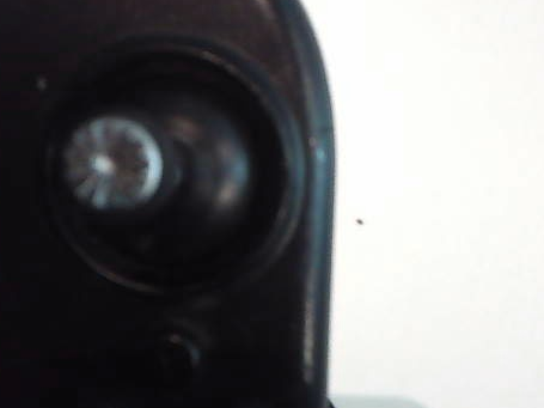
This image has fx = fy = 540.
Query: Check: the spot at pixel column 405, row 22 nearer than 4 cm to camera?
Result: no
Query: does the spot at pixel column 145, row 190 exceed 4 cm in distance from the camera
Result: yes
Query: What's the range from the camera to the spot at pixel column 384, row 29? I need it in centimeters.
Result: 9.6 cm
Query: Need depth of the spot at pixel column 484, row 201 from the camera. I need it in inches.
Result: 4.0 in
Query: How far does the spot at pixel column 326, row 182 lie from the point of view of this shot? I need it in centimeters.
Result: 7.3 cm
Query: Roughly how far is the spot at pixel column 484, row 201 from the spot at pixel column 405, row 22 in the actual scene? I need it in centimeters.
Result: 3.5 cm
